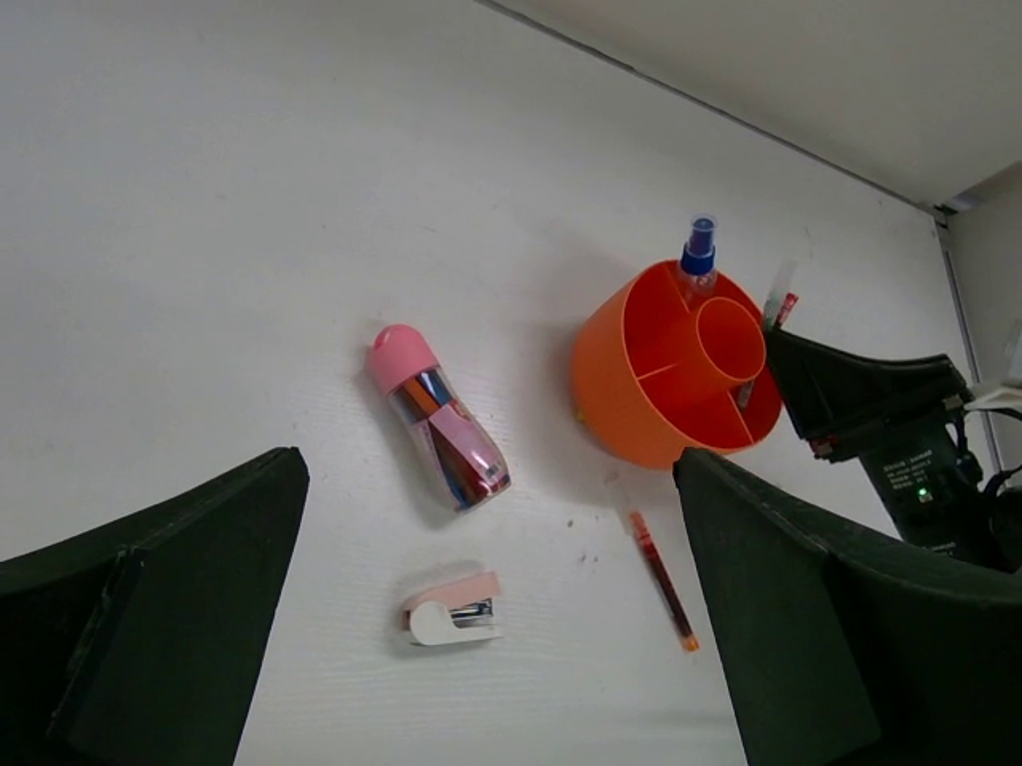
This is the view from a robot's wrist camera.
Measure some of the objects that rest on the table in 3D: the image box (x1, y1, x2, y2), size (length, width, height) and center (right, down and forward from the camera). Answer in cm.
- pink stapler: [402, 571, 501, 646], [6.2, 3.7, 2.6], [-3.8, 14.3, 38.8] cm

